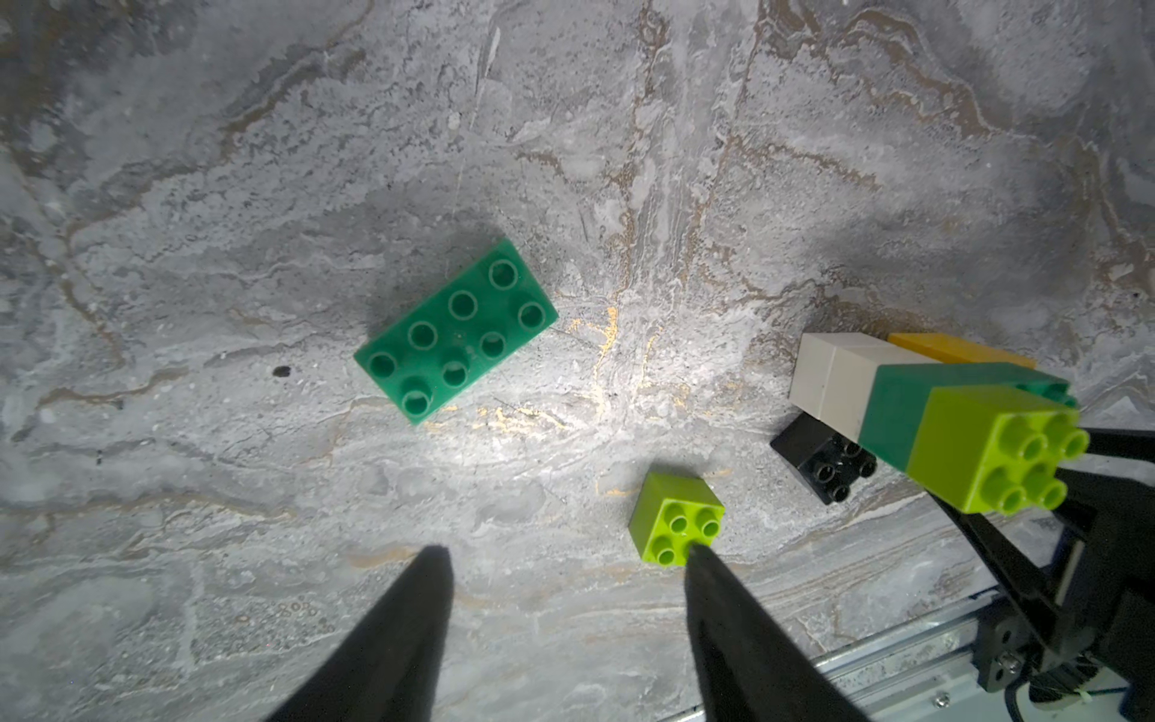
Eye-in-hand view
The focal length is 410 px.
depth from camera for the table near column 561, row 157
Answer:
About 14.5 cm from the camera.
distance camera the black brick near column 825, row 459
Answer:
Somewhere near 18.4 cm.
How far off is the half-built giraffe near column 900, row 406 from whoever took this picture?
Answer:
Looks like 14.3 cm.
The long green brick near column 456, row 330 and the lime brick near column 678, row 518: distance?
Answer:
11.9 cm or so.
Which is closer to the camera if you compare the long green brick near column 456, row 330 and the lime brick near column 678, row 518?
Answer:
The long green brick is nearer.
